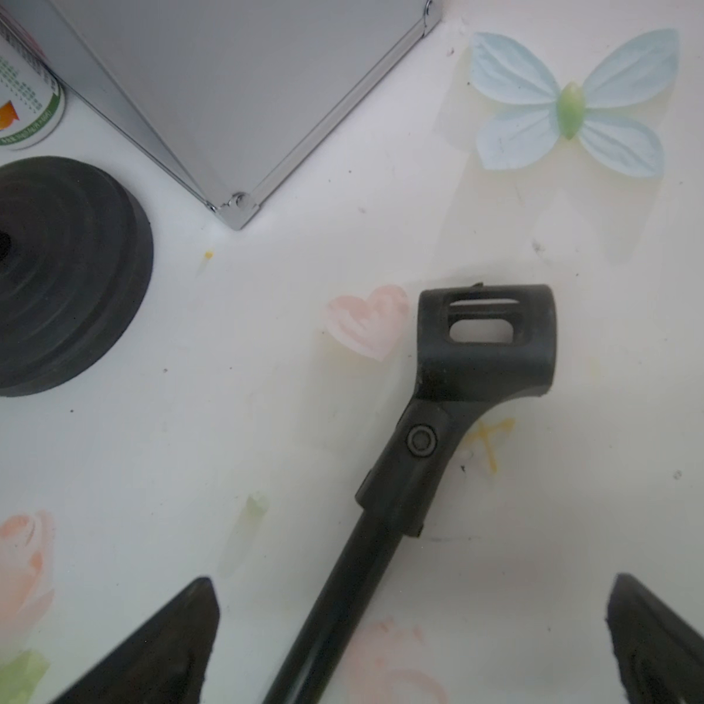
how far do the fingers have to go forward to get to the clip at (406, 488)
(in cm) -> Around 3.6 cm to go.
